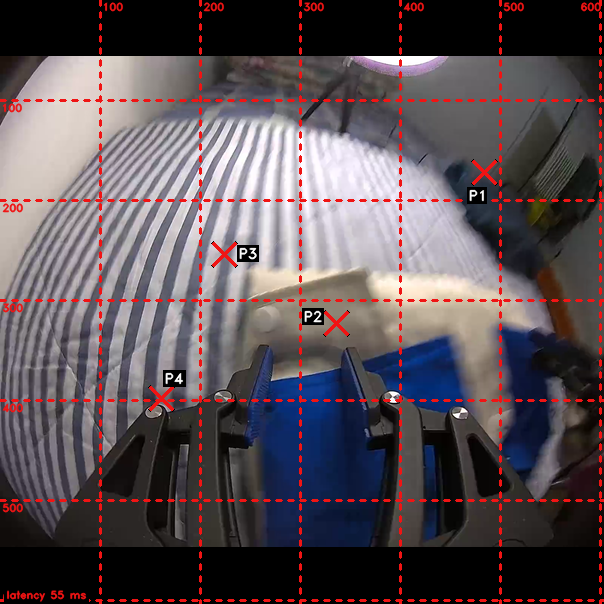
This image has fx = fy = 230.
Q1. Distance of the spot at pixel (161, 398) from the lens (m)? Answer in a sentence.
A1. The depth at the spot at pixel (161, 398) is 0.134 m.

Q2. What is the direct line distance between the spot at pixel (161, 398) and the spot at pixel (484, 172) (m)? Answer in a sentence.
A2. Measured in 3D, the distance from the spot at pixel (161, 398) to the spot at pixel (484, 172) is 2.601 m.

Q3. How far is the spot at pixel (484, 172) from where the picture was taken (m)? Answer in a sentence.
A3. The spot at pixel (484, 172) sits 1.476 m from the camera.

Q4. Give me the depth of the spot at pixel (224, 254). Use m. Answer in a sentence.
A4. Relative to the camera, the spot at pixel (224, 254) sits at a depth of 0.208 m.

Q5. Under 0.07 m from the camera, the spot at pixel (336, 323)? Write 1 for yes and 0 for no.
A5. 0

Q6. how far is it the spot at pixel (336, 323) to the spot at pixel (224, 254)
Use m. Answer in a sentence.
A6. The spot at pixel (336, 323) and the spot at pixel (224, 254) are 0.123 m apart.

